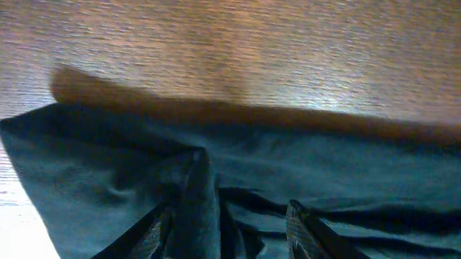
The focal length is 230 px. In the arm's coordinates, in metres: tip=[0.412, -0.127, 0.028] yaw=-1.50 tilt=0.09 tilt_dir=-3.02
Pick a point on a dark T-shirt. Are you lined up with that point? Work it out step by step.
Dark T-shirt: at (216, 179)
Spot straight below the gripper: (229, 168)
Offset right in the picture ≈ -0.007 m
Offset up in the picture ≈ -0.006 m
Picture right, in the arm's axes = (cos(yaw), sin(yaw)) = (cos(-1.50), sin(-1.50)) = (0.071, -0.997)
Picture up, in the arm's axes = (-sin(yaw), cos(yaw)) = (0.997, 0.071)
Move = offset right * picture right + offset up * picture up = -0.007 * (0.071, -0.997) + (-0.006) * (0.997, 0.071) = (-0.006, 0.007) m
Goal = tip + move = (0.412, -0.127) + (-0.006, 0.007) = (0.406, -0.120) m
Distance to move = sqrt((-0.006)^2 + 0.007^2) = 0.009 m
Lined up (within 0.02 m)? 0.009 < 0.02, so yes
